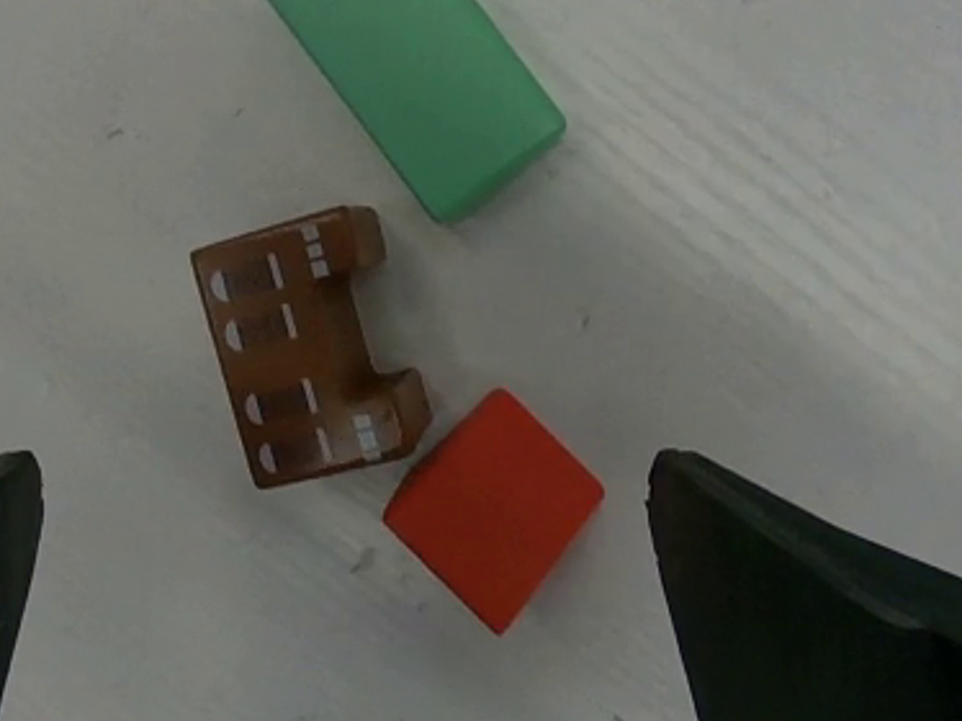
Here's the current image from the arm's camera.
### Assuming the lens faces north, is the brown arch-shaped block located at (x=307, y=348) west or east of the red cube located at (x=495, y=508)?
1) west
2) east
1)

### After turning this image a quarter turn clockwise, is the red cube located at (x=495, y=508) above or below the brown arch-shaped block located at (x=307, y=348)?
1) above
2) below
2)

